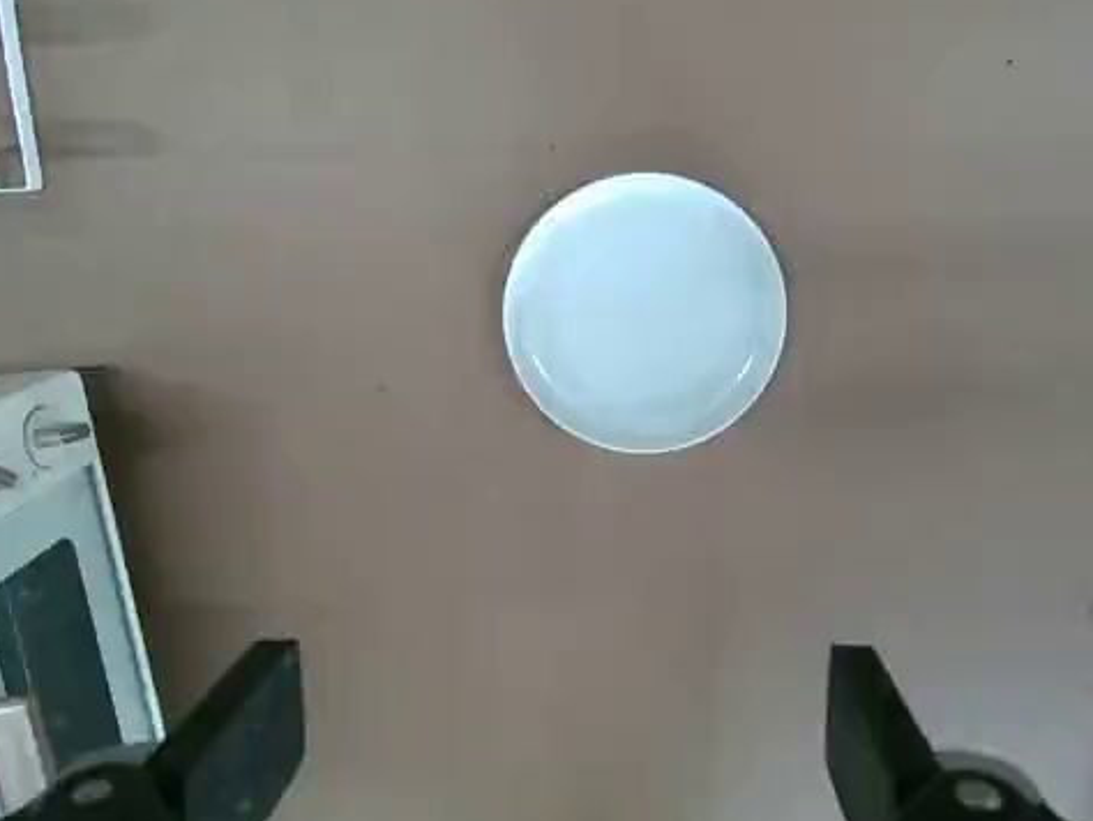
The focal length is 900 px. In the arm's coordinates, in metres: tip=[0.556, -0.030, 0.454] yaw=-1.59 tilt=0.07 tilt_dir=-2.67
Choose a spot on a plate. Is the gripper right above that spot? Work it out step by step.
Plate: at (646, 296)
Spot straight below the gripper: (593, 319)
Gap right in the image ≈ 0.036 m
Gap up in the image ≈ 0.015 m
Image right, in the arm's axes = (cos(yaw), sin(yaw)) = (cos(-1.59), sin(-1.59)) = (-0.019, -1.000)
Image up, in the arm's axes = (-sin(yaw), cos(yaw)) = (1.000, -0.019)
Move = gap right × image right + gap up × image up = 0.036 × (-0.019, -1.000) + 0.015 × (1.000, -0.019) = (0.014, -0.036) m
New position = tip + move = (0.556, -0.030) + (0.014, -0.036) = (0.570, -0.066) m
Distance to move = √(0.014² + (-0.036)²) = 0.039 m
Lined up (within 0.02 m)? 0.039 ≥ 0.02, so no
